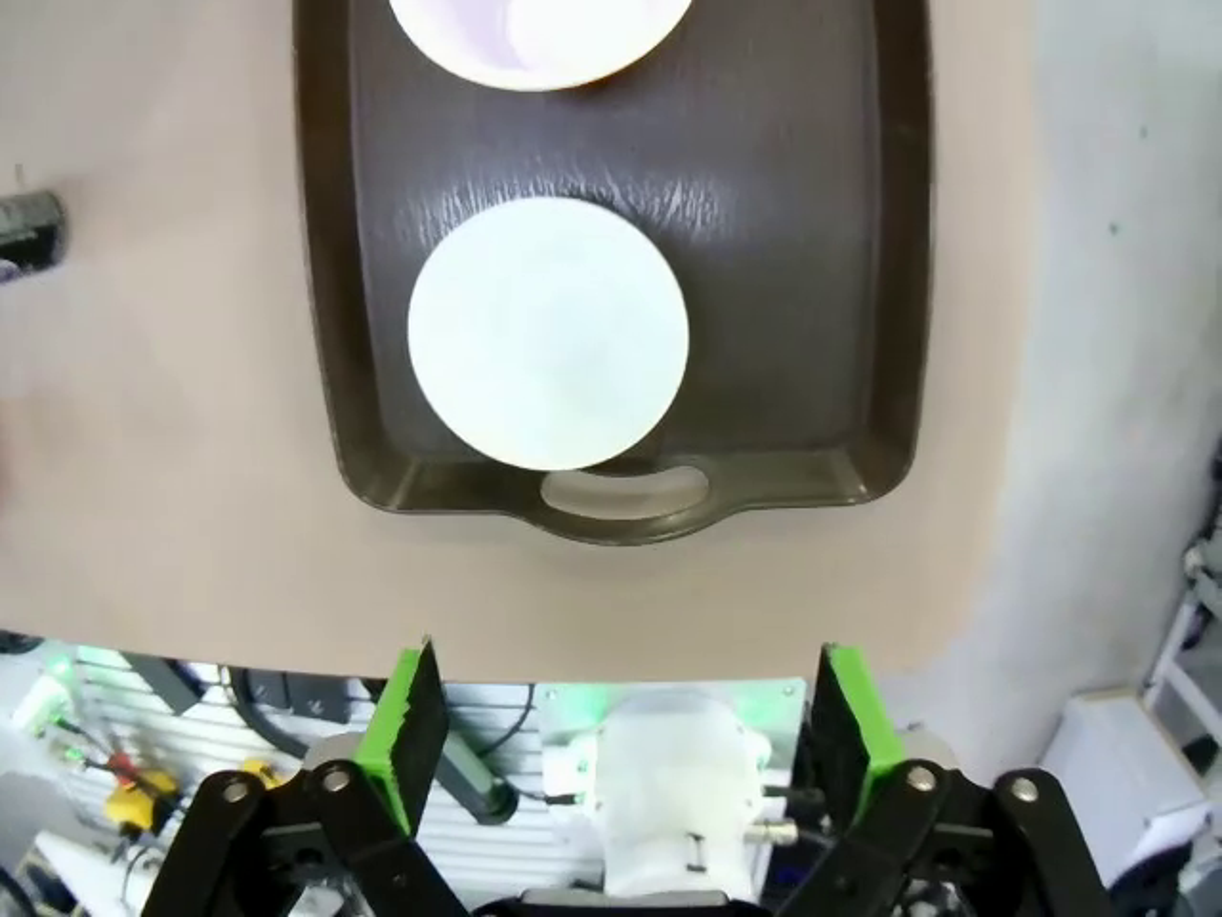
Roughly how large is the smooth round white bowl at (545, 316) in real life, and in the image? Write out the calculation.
True span ~ 11.4 cm
Opposite edges: (407, 335), (688, 335)
Apparent span = 688 - 407 = 281 px
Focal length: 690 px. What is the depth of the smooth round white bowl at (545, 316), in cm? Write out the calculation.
Distance = focal length * true span / apparent span = 690 * 11.4 / 281 = 28.0 cm
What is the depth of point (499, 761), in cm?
63.8
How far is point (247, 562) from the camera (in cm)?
38.6
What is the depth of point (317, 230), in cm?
28.5
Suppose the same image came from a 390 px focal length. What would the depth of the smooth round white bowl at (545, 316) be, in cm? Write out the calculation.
Distance = focal length * true span / apparent span = 390 * 11.4 / 281 = 15.8 cm
